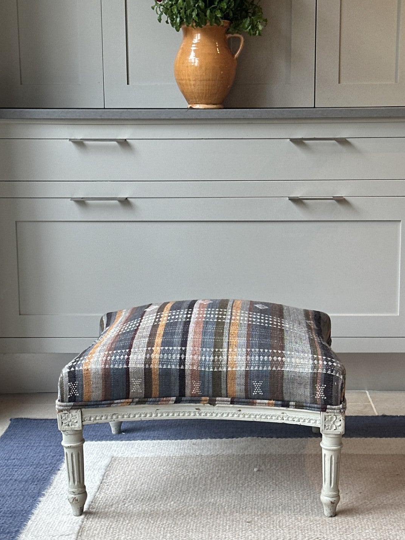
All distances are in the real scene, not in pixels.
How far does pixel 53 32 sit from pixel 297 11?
0.93m

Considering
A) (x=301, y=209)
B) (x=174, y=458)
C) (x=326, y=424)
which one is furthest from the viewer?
(x=301, y=209)

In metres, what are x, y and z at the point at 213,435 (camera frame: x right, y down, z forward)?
(0.04, 0.52, 2.16)

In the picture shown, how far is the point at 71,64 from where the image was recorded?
8.82 ft

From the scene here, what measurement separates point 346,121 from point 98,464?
1355 millimetres

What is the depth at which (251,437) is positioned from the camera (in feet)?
7.01

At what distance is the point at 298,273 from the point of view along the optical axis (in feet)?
7.94

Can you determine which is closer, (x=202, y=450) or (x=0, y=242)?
(x=202, y=450)

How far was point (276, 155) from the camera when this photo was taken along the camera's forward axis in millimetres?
2352

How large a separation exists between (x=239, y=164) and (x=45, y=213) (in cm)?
69

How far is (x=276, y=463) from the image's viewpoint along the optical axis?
1954mm

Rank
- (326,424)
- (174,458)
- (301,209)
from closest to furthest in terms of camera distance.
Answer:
(326,424)
(174,458)
(301,209)

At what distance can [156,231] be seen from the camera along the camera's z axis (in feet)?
7.92

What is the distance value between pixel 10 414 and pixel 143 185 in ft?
2.96

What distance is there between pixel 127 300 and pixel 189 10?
104cm

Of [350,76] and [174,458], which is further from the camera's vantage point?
[350,76]

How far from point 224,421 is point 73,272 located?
0.74 metres

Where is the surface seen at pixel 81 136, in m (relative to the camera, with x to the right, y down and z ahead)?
(-0.41, -0.46, 2.37)

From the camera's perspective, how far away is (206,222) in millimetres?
2405

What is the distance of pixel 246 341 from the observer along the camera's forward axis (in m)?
1.68

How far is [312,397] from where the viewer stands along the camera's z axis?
160 centimetres

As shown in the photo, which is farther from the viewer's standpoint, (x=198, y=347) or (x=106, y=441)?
(x=106, y=441)

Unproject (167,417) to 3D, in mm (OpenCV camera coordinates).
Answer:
(-84, 356, 1681)
